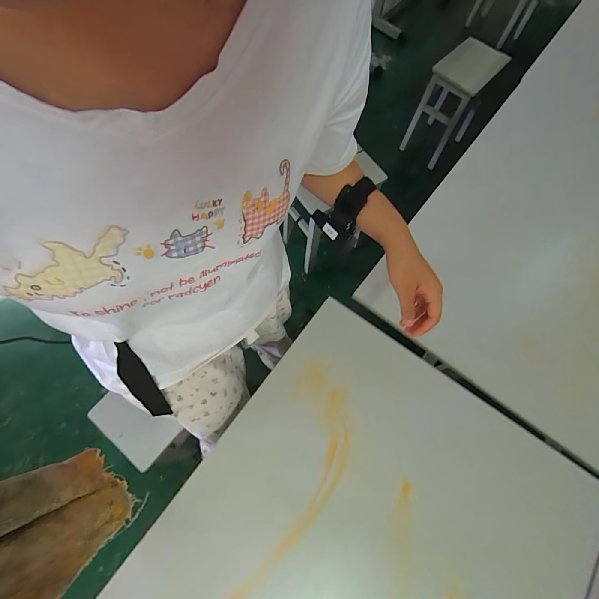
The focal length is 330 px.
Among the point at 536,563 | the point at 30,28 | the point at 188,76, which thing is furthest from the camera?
the point at 536,563

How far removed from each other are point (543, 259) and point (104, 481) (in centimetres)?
147.3

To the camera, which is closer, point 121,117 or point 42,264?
point 121,117

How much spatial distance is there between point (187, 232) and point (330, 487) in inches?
19.71

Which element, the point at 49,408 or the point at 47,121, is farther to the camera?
the point at 49,408

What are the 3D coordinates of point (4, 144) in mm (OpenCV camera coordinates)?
(-142, -75, 161)

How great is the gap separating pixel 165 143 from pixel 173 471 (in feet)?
4.189

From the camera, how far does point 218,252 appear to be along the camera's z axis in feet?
0.925

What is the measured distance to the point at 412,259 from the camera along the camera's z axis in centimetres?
41.4

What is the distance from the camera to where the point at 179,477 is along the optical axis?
119.2 centimetres

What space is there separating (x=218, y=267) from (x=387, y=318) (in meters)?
0.453

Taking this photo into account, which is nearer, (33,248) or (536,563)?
(33,248)

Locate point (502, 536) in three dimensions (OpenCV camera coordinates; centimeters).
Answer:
(31.1, 36.2, 51.1)

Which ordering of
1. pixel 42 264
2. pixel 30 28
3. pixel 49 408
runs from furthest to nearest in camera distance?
pixel 49 408, pixel 42 264, pixel 30 28

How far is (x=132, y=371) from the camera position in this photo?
16.57 inches

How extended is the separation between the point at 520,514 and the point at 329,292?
102.2cm

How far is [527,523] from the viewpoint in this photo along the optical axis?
514 mm

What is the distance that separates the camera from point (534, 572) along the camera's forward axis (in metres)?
0.489

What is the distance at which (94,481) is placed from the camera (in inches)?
19.02

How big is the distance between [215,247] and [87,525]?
46.2cm

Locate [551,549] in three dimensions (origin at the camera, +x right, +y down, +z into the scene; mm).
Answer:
(375, 372, 497)

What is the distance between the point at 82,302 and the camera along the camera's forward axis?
24.1cm

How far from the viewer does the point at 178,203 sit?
231 millimetres
